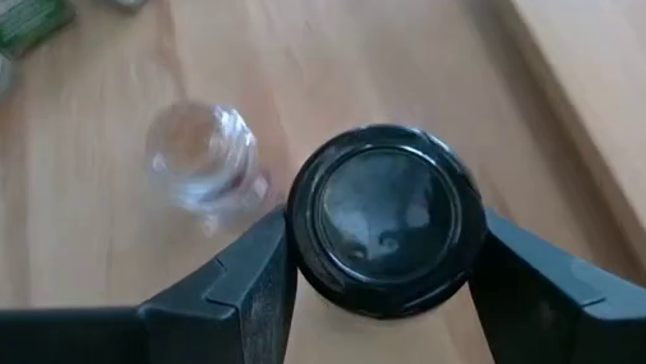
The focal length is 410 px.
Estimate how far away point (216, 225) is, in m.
0.198
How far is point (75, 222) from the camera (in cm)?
20.2
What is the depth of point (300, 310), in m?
0.183
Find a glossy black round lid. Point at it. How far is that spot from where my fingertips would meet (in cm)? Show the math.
Where the fingertips would meet: pixel (382, 222), depth ~ 10.9 cm
Glossy black round lid: pixel (387, 215), depth ~ 8.7 cm
Forward = object depth - fingertip depth = 8.7 - 10.9 = -2.2 cm
Right of the fingertips ~ -0.1 cm
Down from the fingertips ~ -0.5 cm
Distance = sqrt(forward**2 + right**2 + down**2) = sqrt((-2.2)**2 + (-0.1)**2 + (-0.5)**2) = 2.3 cm
